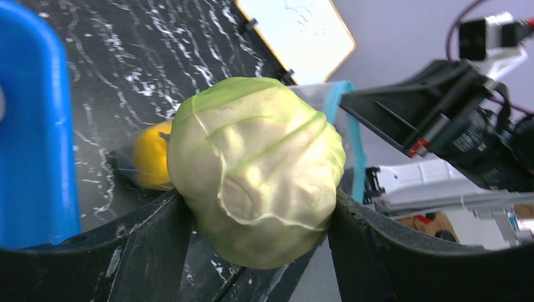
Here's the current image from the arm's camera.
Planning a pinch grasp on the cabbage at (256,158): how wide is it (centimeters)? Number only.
6.8
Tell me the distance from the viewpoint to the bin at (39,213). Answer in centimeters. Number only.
20.9
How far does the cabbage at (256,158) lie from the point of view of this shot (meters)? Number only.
0.099
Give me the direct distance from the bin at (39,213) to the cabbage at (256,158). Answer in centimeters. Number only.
20.8
